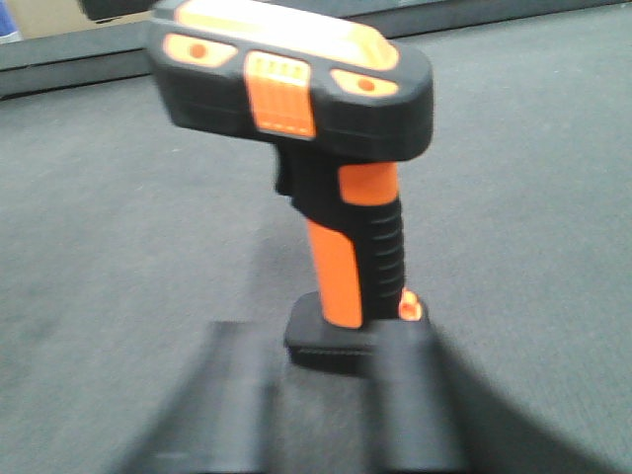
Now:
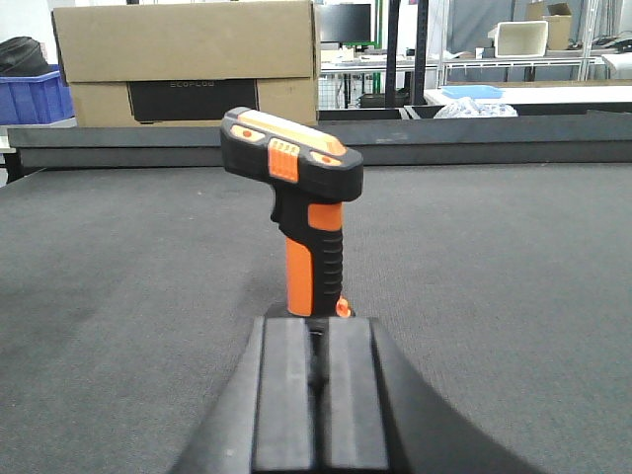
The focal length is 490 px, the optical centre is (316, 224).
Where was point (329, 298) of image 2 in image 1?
[387, 301]
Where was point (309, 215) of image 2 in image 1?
[342, 185]
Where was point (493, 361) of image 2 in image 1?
out of view
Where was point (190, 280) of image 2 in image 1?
[182, 254]
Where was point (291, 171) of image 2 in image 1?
[300, 118]
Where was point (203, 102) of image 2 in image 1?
out of view
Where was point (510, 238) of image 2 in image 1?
[614, 128]
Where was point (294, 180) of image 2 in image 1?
[308, 134]
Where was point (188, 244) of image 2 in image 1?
[175, 192]
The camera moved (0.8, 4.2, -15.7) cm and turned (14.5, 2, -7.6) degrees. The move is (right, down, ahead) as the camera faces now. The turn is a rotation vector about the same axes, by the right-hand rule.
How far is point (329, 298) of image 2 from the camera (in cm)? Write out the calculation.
Match in image 1: (387, 301)
Lens distortion: small
Corrected for the turn = (387, 301) rotated by (-14.5, -2, 7.6) degrees = (354, 444)
Parallax in y = 444 - 298 = 146 px
Pixels from centre = 444 - 224 = 220 px
Depth = (focal length × move down - pixels from centre × move ahead) / parallax = (490 × 4.2 - 220 × (-15.7)) / 146 = (2058 - (-3454)) / 146 = 5512 / 146 = 37.8 cm
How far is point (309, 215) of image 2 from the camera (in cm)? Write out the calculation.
Match in image 1: (342, 185)
Lens distortion: small
Corrected for the turn = (342, 185) rotated by (-14.5, -2, 7.6) degrees = (322, 312)
Parallax in y = 312 - 215 = 97 px
Pixels from centre = 312 - 224 = 88 px
Depth = (focal length × move down - pixels from centre × move ahead) / parallax = (490 × 4.2 - 88 × (-15.7)) / 97 = (2058 - (-1381.6)) / 97 = 3439.6 / 97 = 35.5 cm
